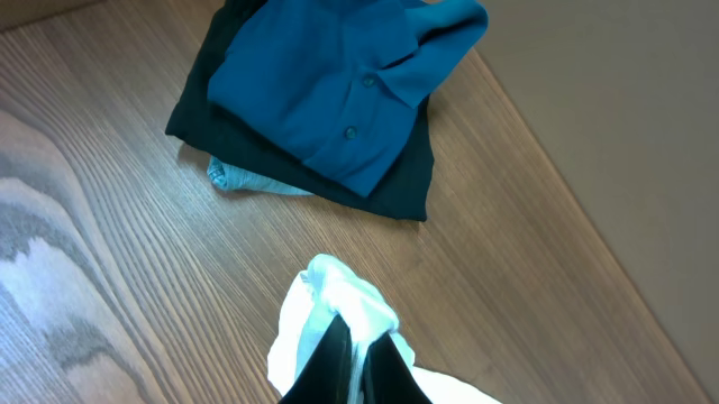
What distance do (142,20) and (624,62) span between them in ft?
1.881

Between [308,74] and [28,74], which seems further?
[28,74]

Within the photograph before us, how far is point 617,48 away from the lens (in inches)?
16.70

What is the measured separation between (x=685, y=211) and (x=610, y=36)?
241 mm

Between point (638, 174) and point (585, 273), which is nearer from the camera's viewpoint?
point (638, 174)

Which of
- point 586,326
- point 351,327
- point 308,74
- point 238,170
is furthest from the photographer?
point 586,326

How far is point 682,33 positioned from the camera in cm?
37.2

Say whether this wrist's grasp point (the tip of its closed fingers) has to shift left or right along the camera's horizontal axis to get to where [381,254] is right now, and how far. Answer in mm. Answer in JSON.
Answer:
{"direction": "right", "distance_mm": 28}

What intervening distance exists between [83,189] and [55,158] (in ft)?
0.138

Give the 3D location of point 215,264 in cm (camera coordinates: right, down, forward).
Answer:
(-15.9, 6.7, 39.9)

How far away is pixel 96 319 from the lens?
1.170 feet

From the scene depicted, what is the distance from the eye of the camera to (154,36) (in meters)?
0.429

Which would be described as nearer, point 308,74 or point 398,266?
point 308,74

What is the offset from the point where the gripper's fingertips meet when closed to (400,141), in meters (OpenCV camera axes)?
(0.044, -0.098, 0.290)

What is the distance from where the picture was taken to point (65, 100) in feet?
1.271

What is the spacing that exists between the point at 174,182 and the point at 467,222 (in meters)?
0.374

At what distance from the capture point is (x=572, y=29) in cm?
45.5

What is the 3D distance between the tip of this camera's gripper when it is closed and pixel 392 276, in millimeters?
369

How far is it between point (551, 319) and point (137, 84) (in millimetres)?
614

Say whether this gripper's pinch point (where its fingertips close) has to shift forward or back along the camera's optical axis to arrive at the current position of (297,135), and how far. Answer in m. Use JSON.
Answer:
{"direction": "forward", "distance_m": 0.257}

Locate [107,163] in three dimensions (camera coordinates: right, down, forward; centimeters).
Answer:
(-27.1, -4.3, 38.7)

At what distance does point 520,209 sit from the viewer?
0.539 metres

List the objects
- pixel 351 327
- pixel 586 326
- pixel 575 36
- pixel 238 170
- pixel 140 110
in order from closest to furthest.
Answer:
pixel 351 327, pixel 238 170, pixel 140 110, pixel 575 36, pixel 586 326

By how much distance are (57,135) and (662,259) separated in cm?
77.9

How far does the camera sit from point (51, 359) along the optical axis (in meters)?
0.340

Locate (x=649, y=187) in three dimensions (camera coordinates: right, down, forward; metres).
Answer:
(0.385, -0.020, 0.478)

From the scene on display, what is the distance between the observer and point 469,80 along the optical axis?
1.843ft
